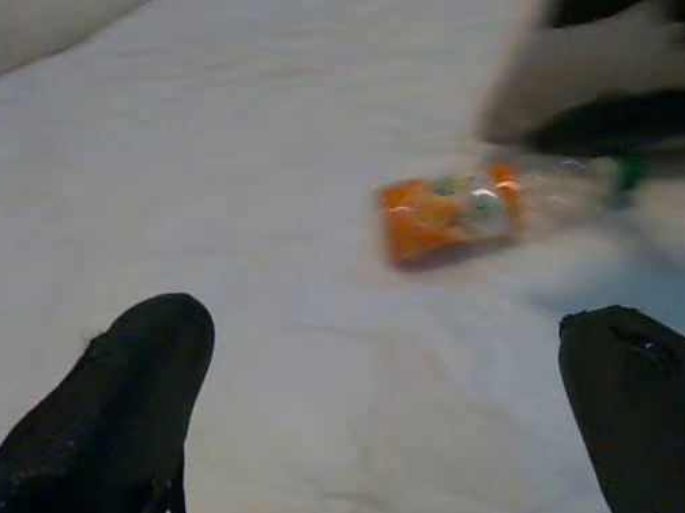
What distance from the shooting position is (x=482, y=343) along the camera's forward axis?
356 mm

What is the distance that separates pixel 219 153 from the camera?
597mm

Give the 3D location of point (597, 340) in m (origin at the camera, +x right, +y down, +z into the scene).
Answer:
(0.041, 0.014, 0.089)

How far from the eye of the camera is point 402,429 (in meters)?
0.329

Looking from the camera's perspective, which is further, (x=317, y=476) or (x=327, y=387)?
(x=327, y=387)

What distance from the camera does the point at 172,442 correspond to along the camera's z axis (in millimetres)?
81

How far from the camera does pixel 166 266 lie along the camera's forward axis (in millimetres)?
484

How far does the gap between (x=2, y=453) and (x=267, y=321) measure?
35.1cm

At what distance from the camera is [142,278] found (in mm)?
479

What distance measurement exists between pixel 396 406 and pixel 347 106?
36.3cm

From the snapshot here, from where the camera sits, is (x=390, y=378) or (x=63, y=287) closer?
(x=390, y=378)

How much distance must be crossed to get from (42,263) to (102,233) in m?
0.062

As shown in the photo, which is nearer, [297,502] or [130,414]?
[130,414]

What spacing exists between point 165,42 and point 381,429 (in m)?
0.744

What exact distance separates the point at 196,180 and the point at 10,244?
0.669 ft

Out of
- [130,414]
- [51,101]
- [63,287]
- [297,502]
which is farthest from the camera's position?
[51,101]

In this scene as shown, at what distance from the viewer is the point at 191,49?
2.731 ft

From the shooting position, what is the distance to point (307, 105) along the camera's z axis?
2.053ft

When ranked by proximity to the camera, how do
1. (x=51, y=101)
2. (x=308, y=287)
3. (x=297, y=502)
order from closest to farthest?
(x=297, y=502), (x=308, y=287), (x=51, y=101)

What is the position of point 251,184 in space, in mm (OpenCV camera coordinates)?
(-88, -69, 541)

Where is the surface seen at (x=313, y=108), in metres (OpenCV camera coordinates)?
(-0.031, -0.161, 0.616)

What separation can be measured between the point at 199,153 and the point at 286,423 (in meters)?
0.360

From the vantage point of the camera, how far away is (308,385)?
36.1cm
